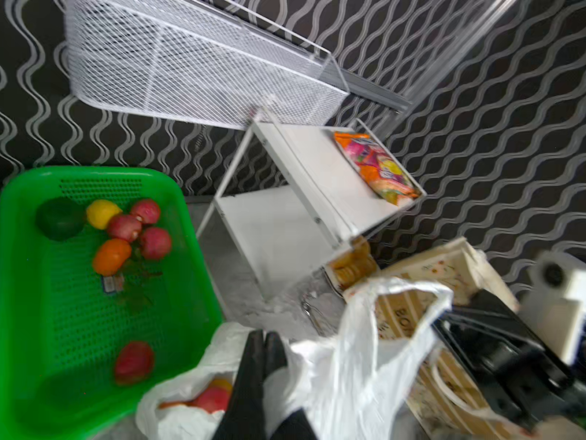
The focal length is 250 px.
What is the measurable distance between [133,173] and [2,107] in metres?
0.192

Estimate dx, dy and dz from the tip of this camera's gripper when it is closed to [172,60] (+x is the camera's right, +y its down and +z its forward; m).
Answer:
(-0.119, -0.206, 0.148)

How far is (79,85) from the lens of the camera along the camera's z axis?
225 mm

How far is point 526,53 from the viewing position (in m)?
0.618

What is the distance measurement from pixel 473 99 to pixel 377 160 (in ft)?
1.552

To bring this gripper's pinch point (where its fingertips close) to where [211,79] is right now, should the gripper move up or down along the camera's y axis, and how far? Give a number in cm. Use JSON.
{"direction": "up", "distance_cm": 20.7}

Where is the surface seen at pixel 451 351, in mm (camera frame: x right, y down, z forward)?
(157, 123, 274)

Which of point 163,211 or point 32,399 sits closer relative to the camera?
point 32,399

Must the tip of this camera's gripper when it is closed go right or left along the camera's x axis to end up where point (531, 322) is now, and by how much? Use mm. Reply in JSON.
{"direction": "right", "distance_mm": 242}

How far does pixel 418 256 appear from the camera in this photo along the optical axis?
66.2 cm

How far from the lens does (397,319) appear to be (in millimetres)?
628

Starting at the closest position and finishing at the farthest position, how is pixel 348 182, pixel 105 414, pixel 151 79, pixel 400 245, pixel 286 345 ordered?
pixel 286 345
pixel 151 79
pixel 105 414
pixel 348 182
pixel 400 245

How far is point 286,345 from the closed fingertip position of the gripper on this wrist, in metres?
0.008

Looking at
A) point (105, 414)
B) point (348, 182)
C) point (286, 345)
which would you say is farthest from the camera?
point (348, 182)

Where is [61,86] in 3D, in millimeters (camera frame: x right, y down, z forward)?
(-346, -186, 322)

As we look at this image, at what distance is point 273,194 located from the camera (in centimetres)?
55.8

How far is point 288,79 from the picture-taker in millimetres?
344

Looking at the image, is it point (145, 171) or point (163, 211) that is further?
point (163, 211)

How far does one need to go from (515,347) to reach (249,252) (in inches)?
13.22

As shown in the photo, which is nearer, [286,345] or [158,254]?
[286,345]

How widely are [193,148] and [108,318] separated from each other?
35.0 cm

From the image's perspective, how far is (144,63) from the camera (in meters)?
0.232

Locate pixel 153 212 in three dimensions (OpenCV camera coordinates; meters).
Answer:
(-0.290, -0.015, 0.481)

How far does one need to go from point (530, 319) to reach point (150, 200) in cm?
59.2

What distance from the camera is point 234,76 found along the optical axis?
29.7cm

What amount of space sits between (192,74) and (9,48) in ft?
0.808

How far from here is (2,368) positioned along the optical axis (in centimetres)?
24.3
